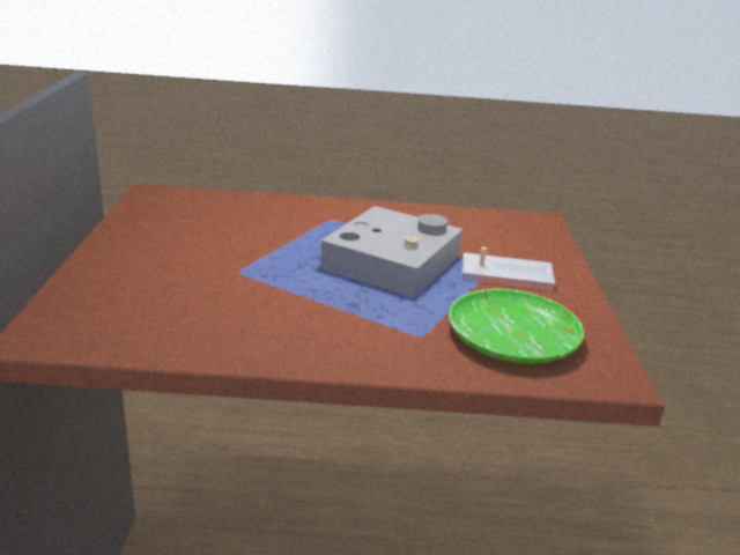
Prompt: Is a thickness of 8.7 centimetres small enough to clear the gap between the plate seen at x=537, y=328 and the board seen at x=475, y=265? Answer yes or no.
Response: No

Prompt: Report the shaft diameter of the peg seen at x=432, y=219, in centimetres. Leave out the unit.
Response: 4.3

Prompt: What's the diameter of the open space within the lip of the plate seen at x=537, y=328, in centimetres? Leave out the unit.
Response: 15.7

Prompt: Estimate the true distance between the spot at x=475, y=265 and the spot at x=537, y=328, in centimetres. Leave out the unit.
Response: 16.4

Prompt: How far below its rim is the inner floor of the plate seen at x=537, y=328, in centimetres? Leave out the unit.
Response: 1.5

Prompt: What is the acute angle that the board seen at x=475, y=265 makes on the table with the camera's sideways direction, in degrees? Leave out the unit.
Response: 8

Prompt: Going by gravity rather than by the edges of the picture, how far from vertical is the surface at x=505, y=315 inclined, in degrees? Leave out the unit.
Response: 90

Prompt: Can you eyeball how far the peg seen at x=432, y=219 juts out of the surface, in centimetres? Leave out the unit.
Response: 1.5

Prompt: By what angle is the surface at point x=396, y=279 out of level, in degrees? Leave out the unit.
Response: 90

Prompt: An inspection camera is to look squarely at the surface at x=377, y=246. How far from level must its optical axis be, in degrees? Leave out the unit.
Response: 90

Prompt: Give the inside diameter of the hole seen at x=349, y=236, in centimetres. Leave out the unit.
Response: 3.0

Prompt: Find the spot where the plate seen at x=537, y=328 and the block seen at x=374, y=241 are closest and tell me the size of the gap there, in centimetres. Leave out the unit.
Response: 6.1

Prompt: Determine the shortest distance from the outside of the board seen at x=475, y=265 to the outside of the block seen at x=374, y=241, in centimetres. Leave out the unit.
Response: 1.0

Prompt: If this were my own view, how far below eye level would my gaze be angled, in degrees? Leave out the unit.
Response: 27

